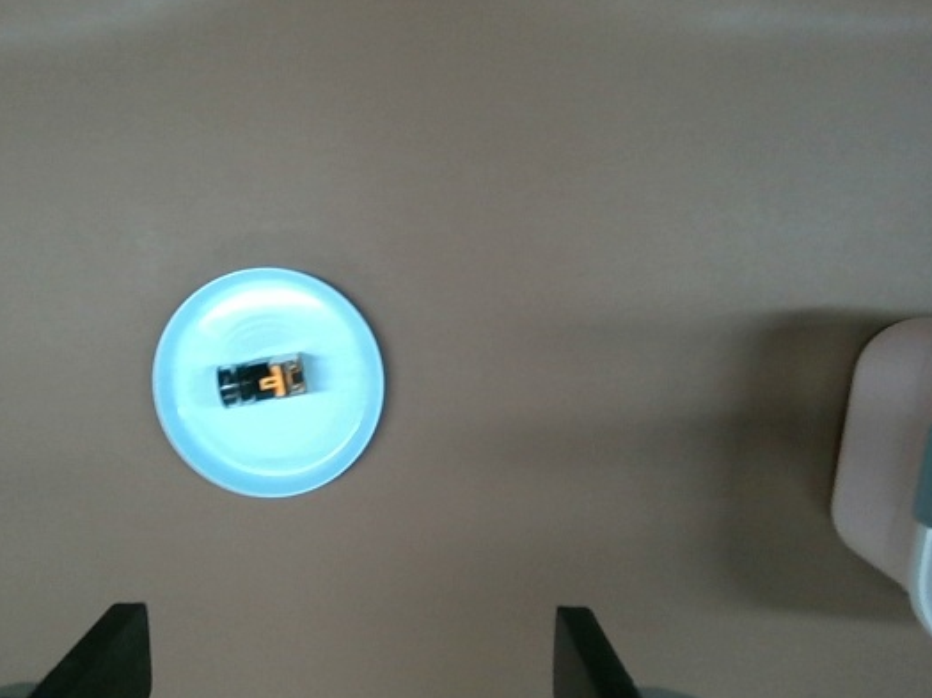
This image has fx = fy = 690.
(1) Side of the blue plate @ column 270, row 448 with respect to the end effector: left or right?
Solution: left
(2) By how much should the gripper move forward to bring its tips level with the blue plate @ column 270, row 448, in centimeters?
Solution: 40.3
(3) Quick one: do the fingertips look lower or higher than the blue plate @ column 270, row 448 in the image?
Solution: lower
